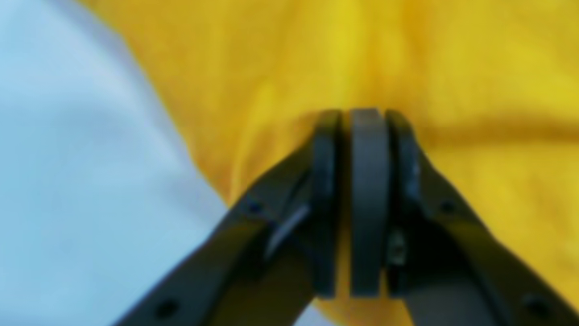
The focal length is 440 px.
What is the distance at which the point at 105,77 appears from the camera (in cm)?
15.0

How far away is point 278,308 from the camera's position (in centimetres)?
8.7

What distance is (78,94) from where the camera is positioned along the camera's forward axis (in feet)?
0.499

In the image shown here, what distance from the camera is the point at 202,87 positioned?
0.129 meters

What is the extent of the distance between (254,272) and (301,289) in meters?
0.024

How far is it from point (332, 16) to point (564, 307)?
0.094 m

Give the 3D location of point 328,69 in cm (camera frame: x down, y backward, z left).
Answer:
(-2.6, -12.3, -1.1)

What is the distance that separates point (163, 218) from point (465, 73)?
10.5 centimetres

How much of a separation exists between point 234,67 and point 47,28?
0.219ft

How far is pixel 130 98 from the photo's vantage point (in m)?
0.149

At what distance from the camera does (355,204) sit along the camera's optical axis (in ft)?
0.290

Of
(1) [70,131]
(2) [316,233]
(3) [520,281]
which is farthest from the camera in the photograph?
(1) [70,131]

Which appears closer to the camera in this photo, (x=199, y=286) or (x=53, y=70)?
(x=199, y=286)

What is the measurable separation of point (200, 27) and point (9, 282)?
4.34 inches

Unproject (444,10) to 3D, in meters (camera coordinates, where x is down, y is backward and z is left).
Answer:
(-0.043, -0.117, -0.044)

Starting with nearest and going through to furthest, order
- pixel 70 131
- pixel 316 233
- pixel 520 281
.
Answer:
pixel 520 281, pixel 316 233, pixel 70 131

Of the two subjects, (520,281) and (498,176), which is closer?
(520,281)

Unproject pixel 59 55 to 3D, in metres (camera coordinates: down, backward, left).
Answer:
(-0.034, -0.152, 0.072)

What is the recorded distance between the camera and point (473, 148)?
117 mm

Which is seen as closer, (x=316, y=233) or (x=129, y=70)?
(x=316, y=233)

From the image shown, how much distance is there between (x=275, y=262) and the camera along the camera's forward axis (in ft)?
0.268

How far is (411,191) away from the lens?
0.283ft
